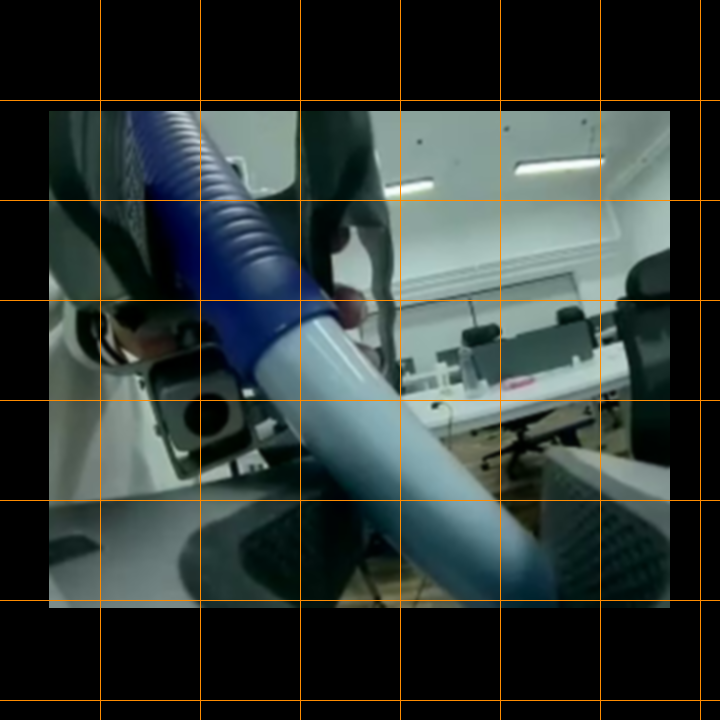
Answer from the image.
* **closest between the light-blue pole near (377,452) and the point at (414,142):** the light-blue pole near (377,452)
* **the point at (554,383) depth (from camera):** 4.9 feet
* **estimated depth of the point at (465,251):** 15.0 feet
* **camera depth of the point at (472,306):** 16.7 feet
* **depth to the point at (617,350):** 5.9 feet
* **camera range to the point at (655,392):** 2.8 feet
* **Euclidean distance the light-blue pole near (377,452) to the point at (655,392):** 4.0 feet
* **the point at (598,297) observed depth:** 14.6 feet
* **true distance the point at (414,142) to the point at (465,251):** 5.8 feet
